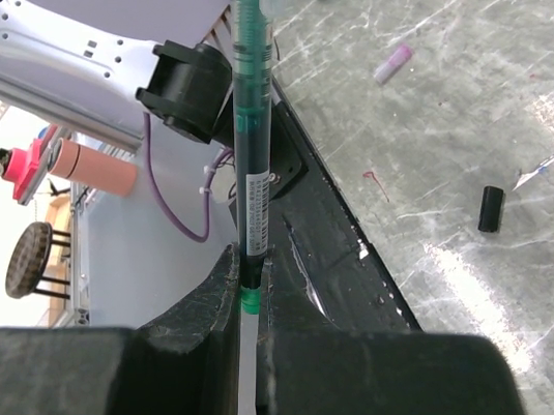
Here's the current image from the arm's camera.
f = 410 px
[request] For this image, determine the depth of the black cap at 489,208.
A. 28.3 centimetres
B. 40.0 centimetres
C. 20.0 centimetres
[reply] A. 28.3 centimetres
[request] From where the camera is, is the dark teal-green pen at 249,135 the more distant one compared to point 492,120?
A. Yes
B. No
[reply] B. No
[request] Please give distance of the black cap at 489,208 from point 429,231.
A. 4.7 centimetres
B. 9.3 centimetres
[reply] A. 4.7 centimetres
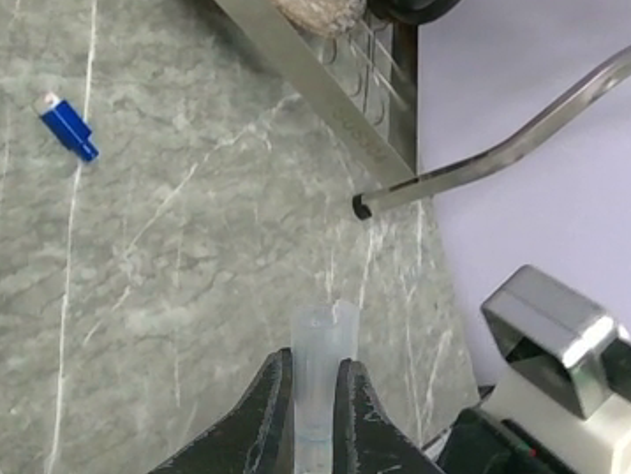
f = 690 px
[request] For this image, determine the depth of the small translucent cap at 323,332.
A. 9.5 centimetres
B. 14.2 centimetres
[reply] B. 14.2 centimetres
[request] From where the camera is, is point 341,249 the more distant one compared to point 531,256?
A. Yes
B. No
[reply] B. No
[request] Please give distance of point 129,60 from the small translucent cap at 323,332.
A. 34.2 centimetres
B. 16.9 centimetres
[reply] A. 34.2 centimetres
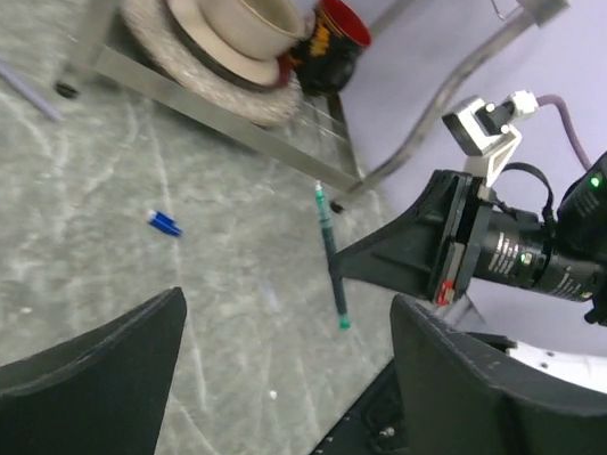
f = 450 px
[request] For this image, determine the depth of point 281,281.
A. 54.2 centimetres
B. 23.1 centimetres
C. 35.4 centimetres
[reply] A. 54.2 centimetres
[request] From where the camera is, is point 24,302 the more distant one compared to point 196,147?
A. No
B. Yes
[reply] A. No
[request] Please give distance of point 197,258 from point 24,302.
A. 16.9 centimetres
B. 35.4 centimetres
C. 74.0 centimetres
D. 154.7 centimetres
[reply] A. 16.9 centimetres
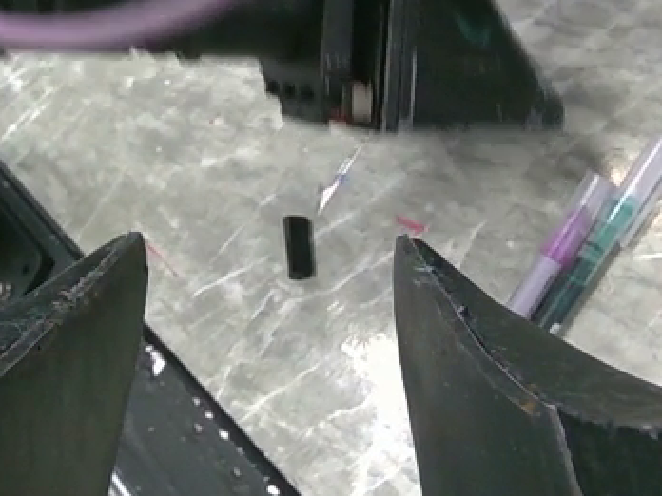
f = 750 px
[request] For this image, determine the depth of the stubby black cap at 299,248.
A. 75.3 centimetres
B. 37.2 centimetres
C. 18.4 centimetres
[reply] B. 37.2 centimetres
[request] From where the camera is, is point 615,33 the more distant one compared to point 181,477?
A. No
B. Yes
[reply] A. No
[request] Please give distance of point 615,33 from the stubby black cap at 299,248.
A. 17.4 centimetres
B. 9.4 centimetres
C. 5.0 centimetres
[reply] A. 17.4 centimetres
